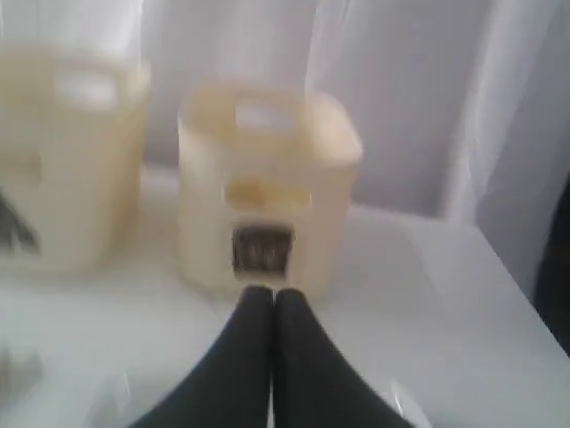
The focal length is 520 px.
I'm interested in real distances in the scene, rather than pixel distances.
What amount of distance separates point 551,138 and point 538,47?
0.411 feet

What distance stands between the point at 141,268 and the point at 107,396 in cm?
16.3

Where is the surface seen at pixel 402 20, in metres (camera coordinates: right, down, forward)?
(0.157, -0.258, 0.688)

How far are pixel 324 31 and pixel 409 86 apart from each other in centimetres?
14.3

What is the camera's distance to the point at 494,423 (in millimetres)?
418

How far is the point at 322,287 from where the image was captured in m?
0.53

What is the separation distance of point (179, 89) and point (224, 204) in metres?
0.35

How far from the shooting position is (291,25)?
696 mm

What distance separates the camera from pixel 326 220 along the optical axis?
48.4cm

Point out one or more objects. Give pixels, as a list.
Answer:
- square bin (267,186)

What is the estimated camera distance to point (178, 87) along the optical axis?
2.422ft

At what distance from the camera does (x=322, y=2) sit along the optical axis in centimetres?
68.2

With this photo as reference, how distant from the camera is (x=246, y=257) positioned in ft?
1.57

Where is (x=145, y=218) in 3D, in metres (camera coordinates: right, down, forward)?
(-0.167, 0.005, 0.623)

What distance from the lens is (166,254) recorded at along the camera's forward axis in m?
0.56

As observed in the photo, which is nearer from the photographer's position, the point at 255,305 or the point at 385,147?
the point at 255,305

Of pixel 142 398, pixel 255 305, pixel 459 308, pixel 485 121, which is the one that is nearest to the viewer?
pixel 255 305

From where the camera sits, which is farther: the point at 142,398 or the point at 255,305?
the point at 142,398
